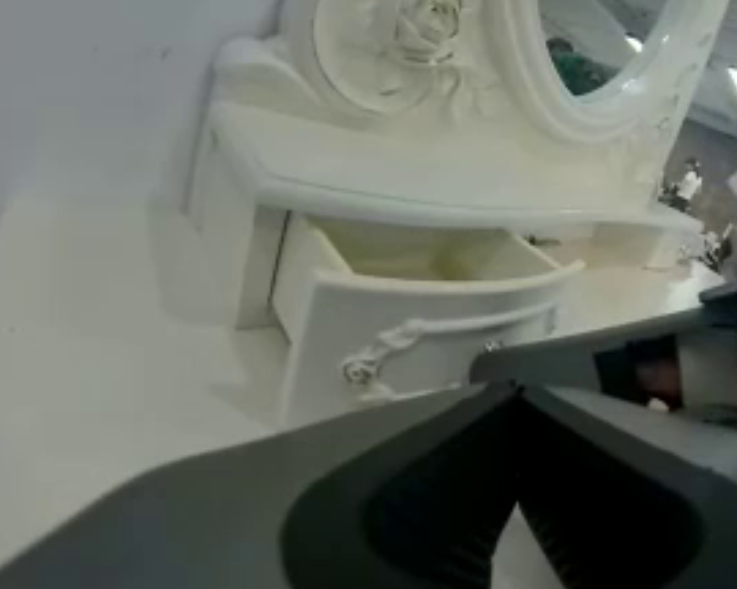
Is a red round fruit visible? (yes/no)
no

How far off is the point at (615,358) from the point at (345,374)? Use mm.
99

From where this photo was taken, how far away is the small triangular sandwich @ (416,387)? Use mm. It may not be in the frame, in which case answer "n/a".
n/a

